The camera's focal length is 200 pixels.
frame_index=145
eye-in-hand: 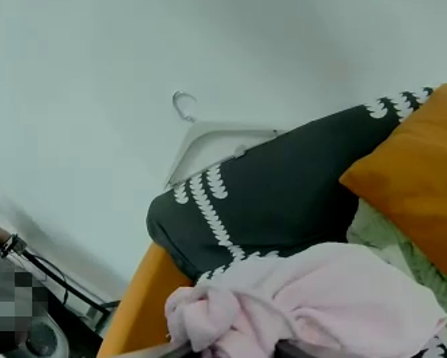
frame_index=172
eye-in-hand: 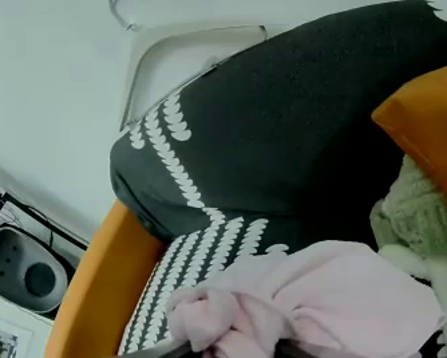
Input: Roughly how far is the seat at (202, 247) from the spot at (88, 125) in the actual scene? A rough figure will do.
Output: Estimated: 18 inches.
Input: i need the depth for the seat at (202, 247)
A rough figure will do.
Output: I'd estimate 18 inches.
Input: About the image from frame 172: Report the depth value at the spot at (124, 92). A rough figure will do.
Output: Close to 17 inches.
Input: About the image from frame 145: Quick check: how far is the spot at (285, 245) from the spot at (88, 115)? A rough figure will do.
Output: roughly 30 inches
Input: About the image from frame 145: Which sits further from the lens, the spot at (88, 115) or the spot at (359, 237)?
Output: Farther: the spot at (88, 115)
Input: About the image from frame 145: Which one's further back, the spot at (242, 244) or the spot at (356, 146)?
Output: It's the spot at (242, 244).
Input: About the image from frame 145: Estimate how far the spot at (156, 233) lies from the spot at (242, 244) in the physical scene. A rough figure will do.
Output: My estimate is 12 inches.
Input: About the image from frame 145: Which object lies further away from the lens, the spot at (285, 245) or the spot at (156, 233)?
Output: That's the spot at (156, 233).
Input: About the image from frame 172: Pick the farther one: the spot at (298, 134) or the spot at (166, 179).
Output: The more distant is the spot at (166, 179).
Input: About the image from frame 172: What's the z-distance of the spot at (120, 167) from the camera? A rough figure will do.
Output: It's about 21 inches away.
